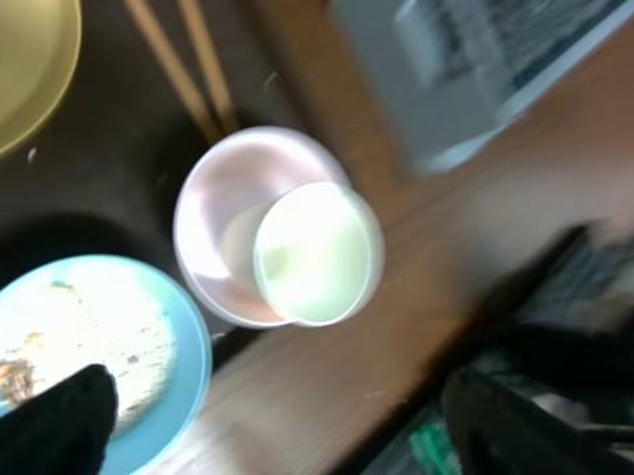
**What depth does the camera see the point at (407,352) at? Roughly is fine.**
approx. 39 centimetres

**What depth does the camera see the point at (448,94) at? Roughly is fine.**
approx. 33 centimetres

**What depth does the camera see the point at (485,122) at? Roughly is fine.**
approx. 32 centimetres

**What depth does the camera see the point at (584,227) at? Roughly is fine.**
approx. 55 centimetres

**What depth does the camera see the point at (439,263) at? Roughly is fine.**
approx. 41 centimetres

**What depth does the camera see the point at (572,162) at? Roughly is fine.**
approx. 54 centimetres

